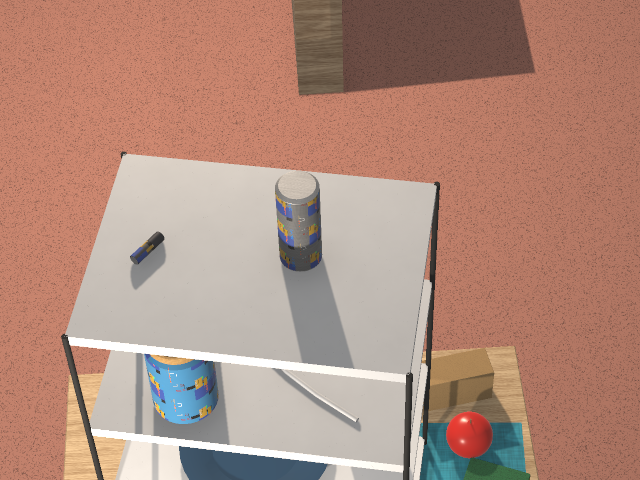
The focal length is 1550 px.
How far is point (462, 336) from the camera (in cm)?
360.3
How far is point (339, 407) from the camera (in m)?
2.02
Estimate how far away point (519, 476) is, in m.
2.40
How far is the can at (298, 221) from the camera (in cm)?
183.8
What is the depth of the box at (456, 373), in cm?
260.4
